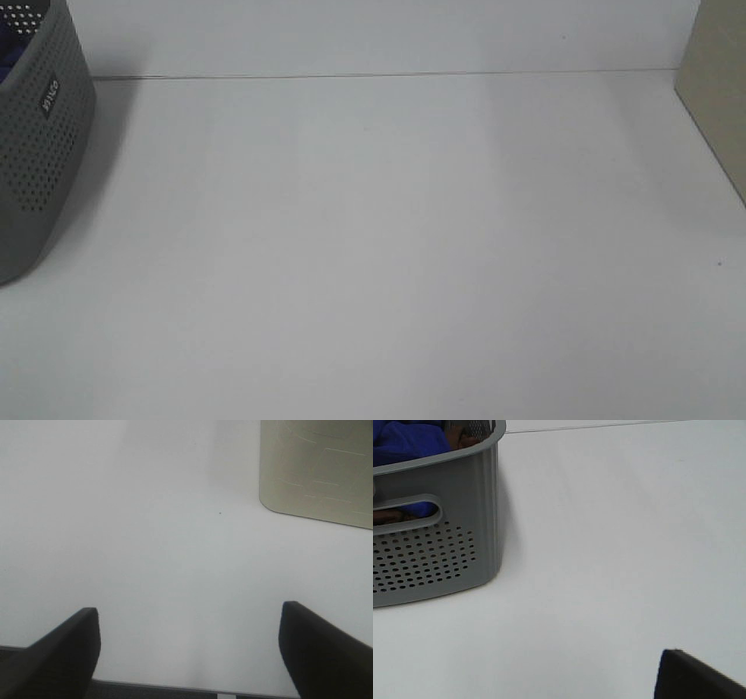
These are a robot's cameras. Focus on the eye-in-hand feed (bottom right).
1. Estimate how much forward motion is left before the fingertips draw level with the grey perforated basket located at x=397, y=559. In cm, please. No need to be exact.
26 cm
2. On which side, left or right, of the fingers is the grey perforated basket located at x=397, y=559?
Left
